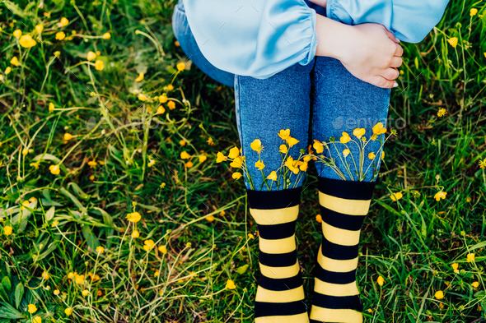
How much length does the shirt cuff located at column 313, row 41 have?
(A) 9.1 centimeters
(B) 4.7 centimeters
(A) 9.1 centimeters

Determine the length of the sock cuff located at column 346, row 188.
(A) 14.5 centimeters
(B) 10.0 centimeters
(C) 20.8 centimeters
(B) 10.0 centimeters

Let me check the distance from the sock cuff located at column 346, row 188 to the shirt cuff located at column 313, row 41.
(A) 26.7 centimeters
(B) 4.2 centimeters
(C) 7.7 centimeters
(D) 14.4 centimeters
(A) 26.7 centimeters

